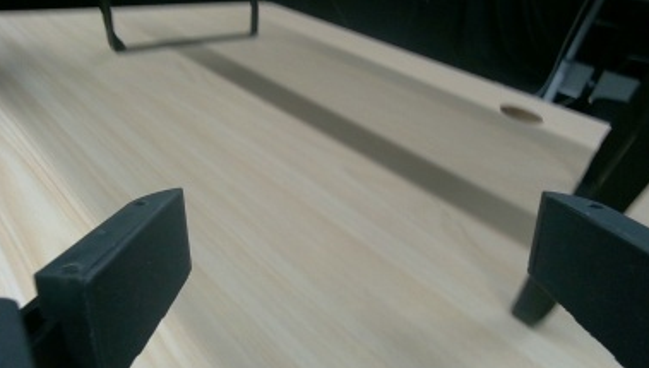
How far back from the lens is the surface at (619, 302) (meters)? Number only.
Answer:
0.072
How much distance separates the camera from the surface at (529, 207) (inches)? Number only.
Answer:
13.8
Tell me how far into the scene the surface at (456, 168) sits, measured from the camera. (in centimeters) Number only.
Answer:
39.1
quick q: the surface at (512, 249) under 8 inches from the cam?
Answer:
nope
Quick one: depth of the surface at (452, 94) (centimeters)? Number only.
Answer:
59.4
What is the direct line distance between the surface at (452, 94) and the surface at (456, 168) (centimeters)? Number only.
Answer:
24.8
